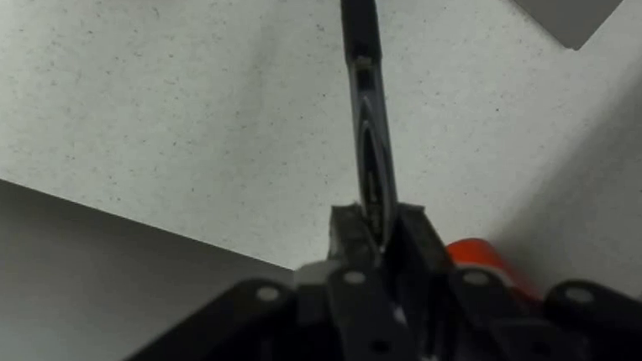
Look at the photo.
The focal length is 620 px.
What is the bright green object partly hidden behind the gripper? It's red-orange, not green, and too hidden to identify for sure.
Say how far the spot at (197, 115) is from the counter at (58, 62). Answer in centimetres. about 9.1 cm
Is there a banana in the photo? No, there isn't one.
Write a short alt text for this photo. A wrist camera view of a black gripper over a pale speckled surface, with a red-orange object partly hidden behind it.
